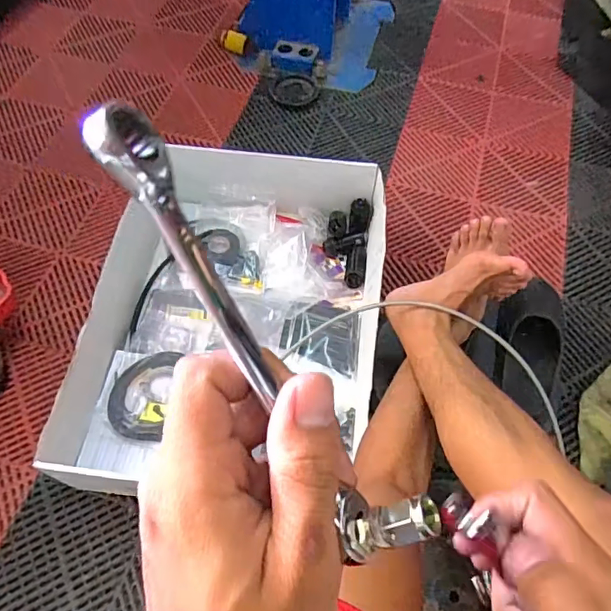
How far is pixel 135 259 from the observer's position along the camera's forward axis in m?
0.946

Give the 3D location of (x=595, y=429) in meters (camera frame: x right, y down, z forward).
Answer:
(0.483, 0.206, 0.845)

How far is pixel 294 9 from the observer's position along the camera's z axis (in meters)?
1.368

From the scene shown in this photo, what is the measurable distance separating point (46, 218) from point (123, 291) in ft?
1.151

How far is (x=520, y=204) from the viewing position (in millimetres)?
1138

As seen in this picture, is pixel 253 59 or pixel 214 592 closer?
pixel 214 592

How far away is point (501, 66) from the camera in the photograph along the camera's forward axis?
140.6cm

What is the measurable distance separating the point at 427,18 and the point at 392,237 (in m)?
0.882

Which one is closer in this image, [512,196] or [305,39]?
[512,196]

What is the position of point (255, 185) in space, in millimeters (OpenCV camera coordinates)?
(-103, -246, 1039)

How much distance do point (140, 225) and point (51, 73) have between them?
66.2 centimetres

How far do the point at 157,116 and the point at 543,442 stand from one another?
1112mm

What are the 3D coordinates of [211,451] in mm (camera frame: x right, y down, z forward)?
(-27, 42, 145)

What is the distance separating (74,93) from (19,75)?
0.604ft

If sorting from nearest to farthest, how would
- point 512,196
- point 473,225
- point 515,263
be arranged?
point 515,263, point 473,225, point 512,196

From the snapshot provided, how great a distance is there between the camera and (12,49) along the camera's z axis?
4.409 feet

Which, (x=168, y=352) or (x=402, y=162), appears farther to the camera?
(x=402, y=162)

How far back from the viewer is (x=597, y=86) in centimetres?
131.4

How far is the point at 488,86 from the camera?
1359mm

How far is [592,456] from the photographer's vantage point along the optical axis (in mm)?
823

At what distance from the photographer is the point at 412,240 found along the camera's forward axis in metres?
1.069

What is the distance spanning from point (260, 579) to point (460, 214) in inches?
41.82

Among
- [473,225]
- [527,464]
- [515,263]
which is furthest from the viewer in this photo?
[473,225]
